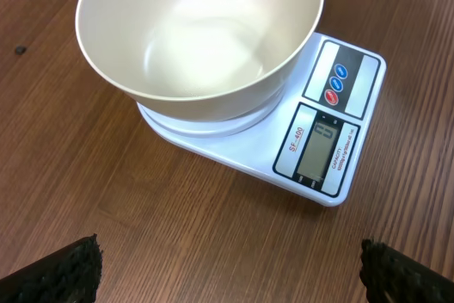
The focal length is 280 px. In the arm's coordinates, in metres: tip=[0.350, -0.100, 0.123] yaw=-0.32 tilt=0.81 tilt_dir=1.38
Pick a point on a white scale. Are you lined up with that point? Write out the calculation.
White scale: at (292, 143)
Where the gripper would land if lowered vertically: (256, 256)
Offset right in the image ~ 0.032 m
Offset up in the image ~ 0.088 m
Image right, in the arm's axes = (cos(yaw), sin(yaw)) = (cos(-0.32), sin(-0.32)) = (0.949, -0.315)
Image up, in the arm's axes = (-sin(yaw), cos(yaw)) = (0.315, 0.949)
Move = offset right * image right + offset up * image up = 0.032 * (0.949, -0.315) + 0.088 * (0.315, 0.949) = (0.058, 0.073) m
New position = tip + move = (0.350, -0.100) + (0.058, 0.073) = (0.408, -0.027) m
Length of the move = sqrt(0.058**2 + 0.073**2) = 0.093 m
Lined up (within 0.02 m)? 0.093 >= 0.02, so no
